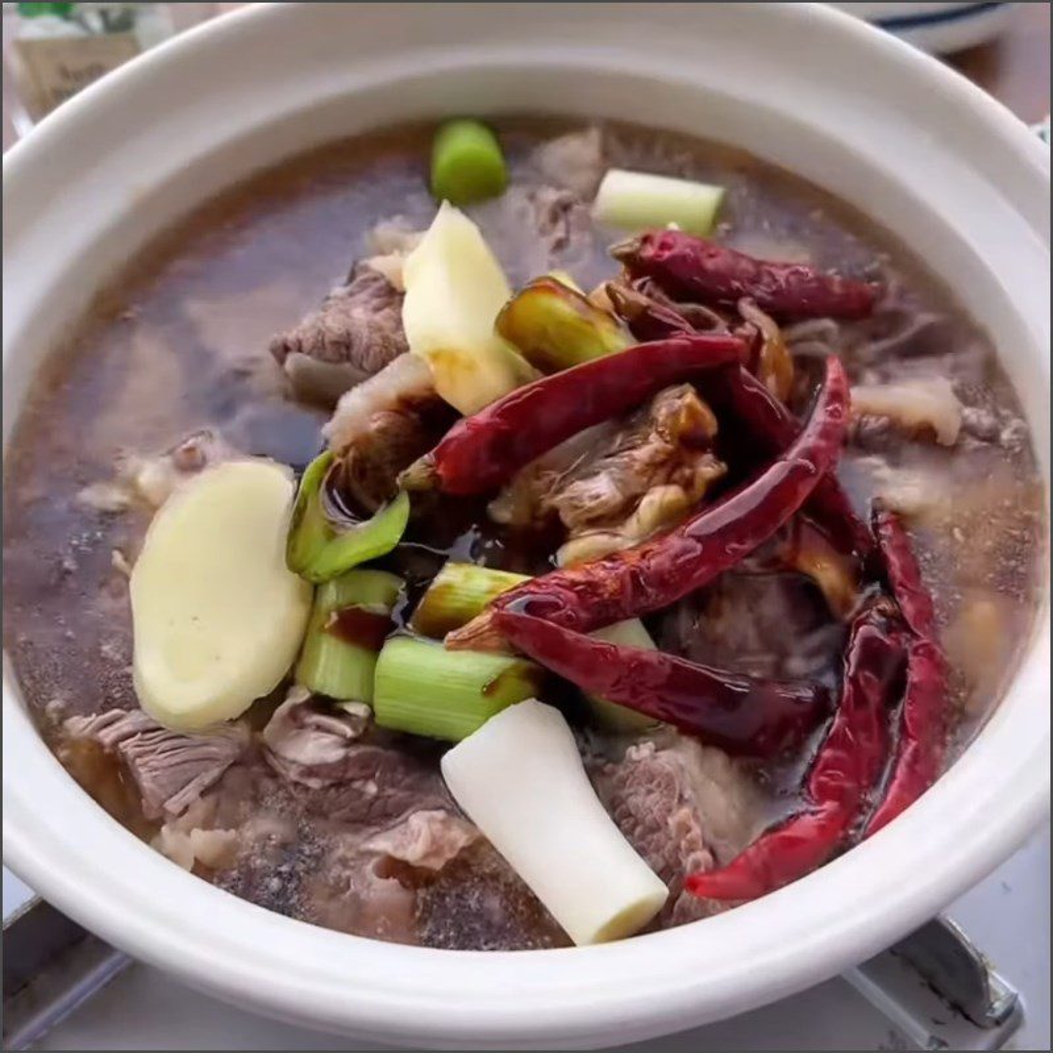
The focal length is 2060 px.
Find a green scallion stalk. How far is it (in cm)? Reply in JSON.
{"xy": [446, 687], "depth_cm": 37.6}
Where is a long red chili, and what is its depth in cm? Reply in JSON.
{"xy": [687, 540], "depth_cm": 37.9}
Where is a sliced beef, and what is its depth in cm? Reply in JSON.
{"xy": [619, 477], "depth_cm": 39.4}
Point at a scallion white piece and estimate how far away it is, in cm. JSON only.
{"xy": [553, 823], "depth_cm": 36.1}
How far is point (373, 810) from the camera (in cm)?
37.9
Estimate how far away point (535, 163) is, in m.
0.481
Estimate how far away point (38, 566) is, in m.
0.415
